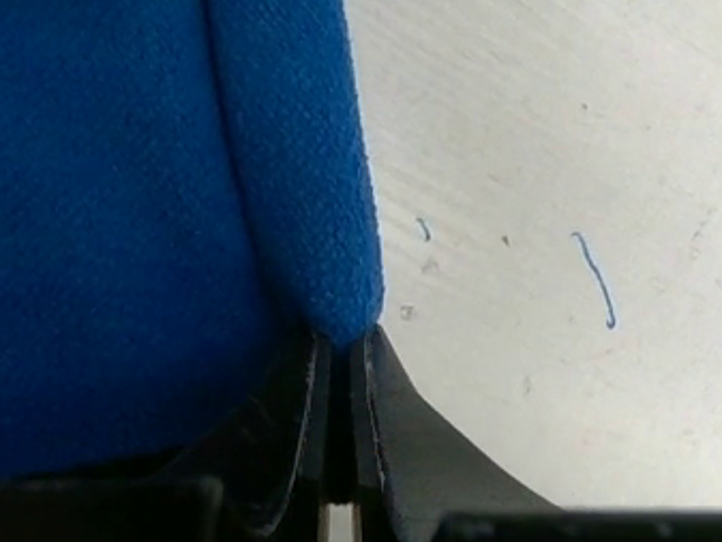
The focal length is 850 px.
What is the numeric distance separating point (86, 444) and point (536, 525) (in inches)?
4.72

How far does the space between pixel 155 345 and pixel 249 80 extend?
1.82 inches

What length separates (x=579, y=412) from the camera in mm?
192

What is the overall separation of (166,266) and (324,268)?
0.026m

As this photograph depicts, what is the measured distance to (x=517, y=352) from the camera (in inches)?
7.34

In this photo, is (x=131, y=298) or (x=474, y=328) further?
(x=474, y=328)

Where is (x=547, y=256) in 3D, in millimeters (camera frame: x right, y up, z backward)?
(41, 3, -189)

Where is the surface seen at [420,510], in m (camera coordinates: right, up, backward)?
(0.005, -0.021, -0.074)

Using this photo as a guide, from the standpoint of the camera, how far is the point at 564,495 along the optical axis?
191mm

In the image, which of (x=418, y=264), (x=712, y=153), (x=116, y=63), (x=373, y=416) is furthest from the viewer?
(x=712, y=153)

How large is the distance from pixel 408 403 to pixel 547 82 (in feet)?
0.352

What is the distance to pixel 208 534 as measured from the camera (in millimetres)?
40

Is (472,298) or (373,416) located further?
(472,298)

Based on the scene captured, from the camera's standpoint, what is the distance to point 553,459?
19.0 centimetres

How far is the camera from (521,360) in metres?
0.187

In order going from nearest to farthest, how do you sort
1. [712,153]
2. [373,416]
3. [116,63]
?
1. [373,416]
2. [116,63]
3. [712,153]

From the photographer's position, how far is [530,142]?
0.612 feet

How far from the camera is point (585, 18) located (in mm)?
191

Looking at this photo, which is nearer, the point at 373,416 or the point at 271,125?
the point at 373,416

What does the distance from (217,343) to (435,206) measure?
60 millimetres

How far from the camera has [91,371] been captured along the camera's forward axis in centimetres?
13.8

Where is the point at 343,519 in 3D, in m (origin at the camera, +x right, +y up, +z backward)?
(-0.004, -0.050, -0.171)
